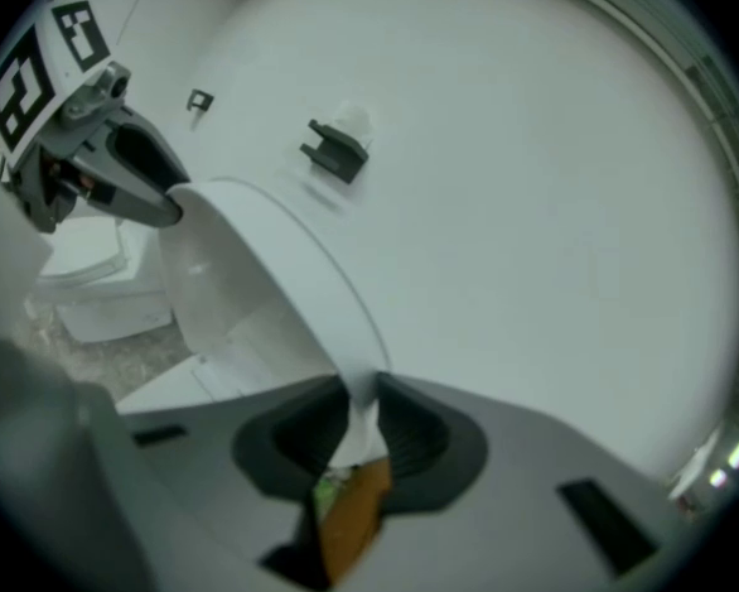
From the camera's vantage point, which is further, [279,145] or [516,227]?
[279,145]

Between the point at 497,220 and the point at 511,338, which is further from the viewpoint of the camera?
the point at 511,338

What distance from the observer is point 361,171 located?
45.5cm

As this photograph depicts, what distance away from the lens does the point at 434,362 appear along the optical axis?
530 mm

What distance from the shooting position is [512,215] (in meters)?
0.374

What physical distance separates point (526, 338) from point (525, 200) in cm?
36.0

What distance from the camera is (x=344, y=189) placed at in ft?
1.580

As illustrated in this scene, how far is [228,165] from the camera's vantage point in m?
0.585

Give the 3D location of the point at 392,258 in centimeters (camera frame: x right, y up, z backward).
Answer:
(6.2, 10.0, -49.1)

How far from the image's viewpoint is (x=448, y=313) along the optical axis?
0.484 m

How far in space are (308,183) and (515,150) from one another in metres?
0.585

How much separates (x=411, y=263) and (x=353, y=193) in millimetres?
250

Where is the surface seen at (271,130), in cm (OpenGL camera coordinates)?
(-35.5, 60.0, -49.4)

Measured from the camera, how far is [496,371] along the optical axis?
1.573 feet

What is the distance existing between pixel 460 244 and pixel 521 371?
16.29 inches

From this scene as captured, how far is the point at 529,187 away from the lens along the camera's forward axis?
1.120 ft

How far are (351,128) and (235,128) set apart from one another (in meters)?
0.647

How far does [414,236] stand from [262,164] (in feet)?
1.976

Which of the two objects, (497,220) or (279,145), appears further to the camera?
(279,145)

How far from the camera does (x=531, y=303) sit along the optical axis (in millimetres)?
409

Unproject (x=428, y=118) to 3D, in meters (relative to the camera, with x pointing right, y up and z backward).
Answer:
(0.159, 0.460, -0.364)
